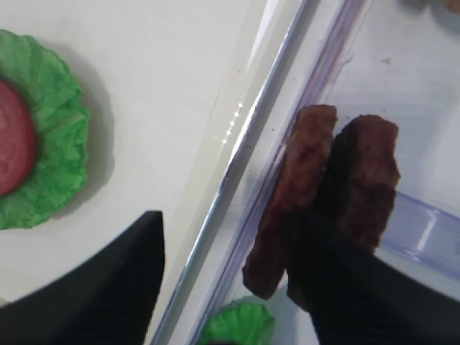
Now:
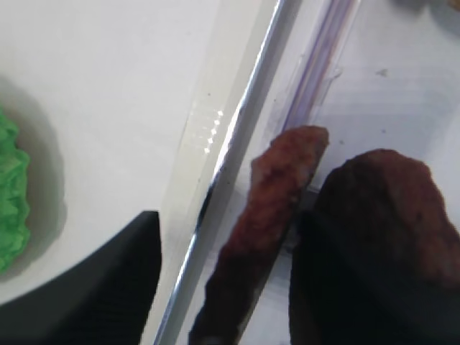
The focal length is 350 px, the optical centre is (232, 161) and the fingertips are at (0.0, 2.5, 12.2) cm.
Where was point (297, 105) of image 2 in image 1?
[313, 83]
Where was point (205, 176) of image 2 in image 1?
[231, 141]
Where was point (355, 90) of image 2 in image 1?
[362, 74]
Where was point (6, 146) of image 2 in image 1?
[73, 102]
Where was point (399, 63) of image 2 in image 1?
[402, 54]
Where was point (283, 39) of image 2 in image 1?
[304, 28]
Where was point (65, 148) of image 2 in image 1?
[116, 108]
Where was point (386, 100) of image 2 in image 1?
[388, 84]
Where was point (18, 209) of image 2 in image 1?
[80, 155]
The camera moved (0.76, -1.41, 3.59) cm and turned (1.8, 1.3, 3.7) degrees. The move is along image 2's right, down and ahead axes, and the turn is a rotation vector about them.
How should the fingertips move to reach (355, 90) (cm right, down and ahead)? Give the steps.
In image 1: (362, 74)
Lens distortion: small
With the camera's turn undone = (362, 74) rotated by (-1.8, -1.3, -3.7) degrees = (347, 78)
Disparity in y = 78 - 90 = -12 px
Pixels from centre = 78 - 161 = -83 px
Depth = (focal length * move down - pixels from centre * move ahead) / disparity = (350 * (-1.41) - (-83) * 3.59) / (-12) = (-493.5 - (-297.97)) / (-12) = -195.53 / (-12) = 16.3 cm
Right of the camera = (x - centre x) * depth / focal length = (355 - 232) * 16.3 / 350 = 5.7 cm
Down from the camera = (y - centre y) * depth / focal length = (90 - 161) * 16.3 / 350 = -3.3 cm
Offset = (right, down, depth) - fingertips = (5.7, -3.3, 16.3) - (0.0, 2.5, 12.2) = (5.7, -5.8, 4.1) cm
Between the fingers? no
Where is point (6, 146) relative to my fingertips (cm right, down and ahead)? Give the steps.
In image 1: (73, 102)
Lens distortion: small
With the camera's turn undone = (73, 102) rotated by (-1.8, -1.3, -3.7) degrees = (61, 123)
Disparity in x = 61 - 6 = 55 px
Pixels from centre = 61 - 232 = -171 px
Depth = (focal length * move right - pixels from centre * move ahead) / disparity = (350 * 0.76 - (-171) * 3.59) / 55 = (266 - (-613.89)) / 55 = 879.89 / 55 = 16.0 cm
Right of the camera: about -10.2 cm
Down from the camera: about -0.6 cm
Offset = (right, down, depth) - fingertips = (-10.2, -0.6, 16.0) - (0.0, 2.5, 12.2) = (-10.2, -3.1, 3.8) cm
Between the fingers? no
